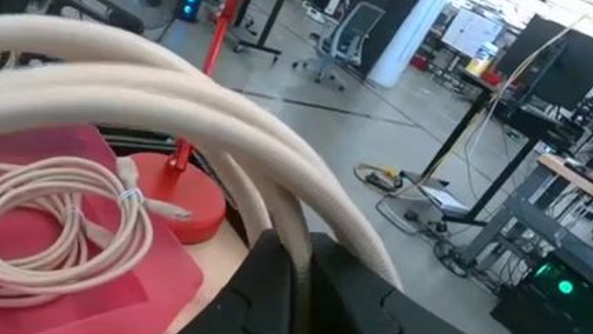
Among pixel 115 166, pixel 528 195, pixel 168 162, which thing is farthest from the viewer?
pixel 528 195

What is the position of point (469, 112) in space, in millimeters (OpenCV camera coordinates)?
(1239, -391, 3377)

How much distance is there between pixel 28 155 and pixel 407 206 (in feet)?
10.441

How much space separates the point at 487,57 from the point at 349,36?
2.647 m

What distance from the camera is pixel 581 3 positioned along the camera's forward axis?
15.477 ft

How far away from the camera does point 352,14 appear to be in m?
5.446

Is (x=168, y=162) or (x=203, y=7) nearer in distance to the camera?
(x=168, y=162)

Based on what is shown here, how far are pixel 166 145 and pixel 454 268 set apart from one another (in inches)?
104.13

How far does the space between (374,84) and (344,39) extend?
92.7cm

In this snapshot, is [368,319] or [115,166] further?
[115,166]

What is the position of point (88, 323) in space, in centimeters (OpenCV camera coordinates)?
(-13.7, 10.3, 28.1)

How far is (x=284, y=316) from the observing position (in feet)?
0.214

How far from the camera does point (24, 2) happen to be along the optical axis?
0.565 feet

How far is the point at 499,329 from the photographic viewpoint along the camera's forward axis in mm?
2526

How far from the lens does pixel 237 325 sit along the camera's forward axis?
61 millimetres

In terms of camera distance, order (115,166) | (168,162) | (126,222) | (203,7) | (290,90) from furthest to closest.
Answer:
(203,7), (290,90), (168,162), (115,166), (126,222)

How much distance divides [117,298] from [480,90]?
334.0cm

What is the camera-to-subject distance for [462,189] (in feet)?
12.782

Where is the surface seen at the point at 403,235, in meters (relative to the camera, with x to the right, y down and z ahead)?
(0.683, 0.444, 2.975)

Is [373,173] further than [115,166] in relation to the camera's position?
Yes

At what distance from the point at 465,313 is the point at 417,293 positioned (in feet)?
0.996

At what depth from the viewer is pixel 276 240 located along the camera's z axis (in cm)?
9.5

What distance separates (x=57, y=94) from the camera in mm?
63
